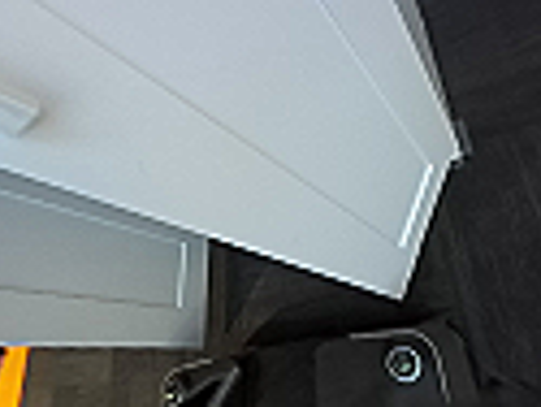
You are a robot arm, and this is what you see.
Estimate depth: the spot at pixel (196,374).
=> 87.9 centimetres, roughly.
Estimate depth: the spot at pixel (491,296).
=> 79.7 centimetres, roughly.
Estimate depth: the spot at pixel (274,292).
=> 113.0 centimetres, roughly.
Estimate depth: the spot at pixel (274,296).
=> 112.5 centimetres, roughly.
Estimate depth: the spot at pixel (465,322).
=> 81.1 centimetres, roughly.
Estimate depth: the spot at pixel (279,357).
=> 81.9 centimetres, roughly.
